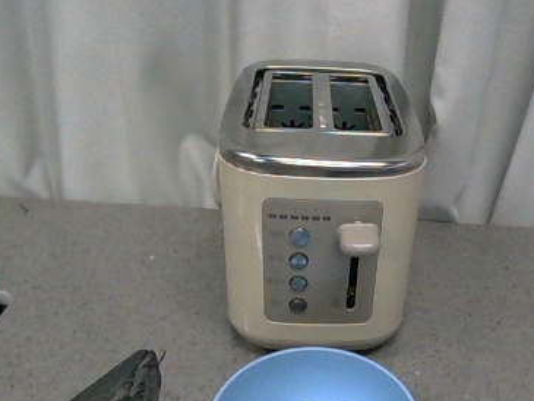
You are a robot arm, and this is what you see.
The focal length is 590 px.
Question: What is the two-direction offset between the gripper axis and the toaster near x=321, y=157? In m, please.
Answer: Left: 0.023 metres and down: 0.067 metres.

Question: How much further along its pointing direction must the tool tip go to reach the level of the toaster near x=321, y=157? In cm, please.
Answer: Approx. 29.7 centimetres.

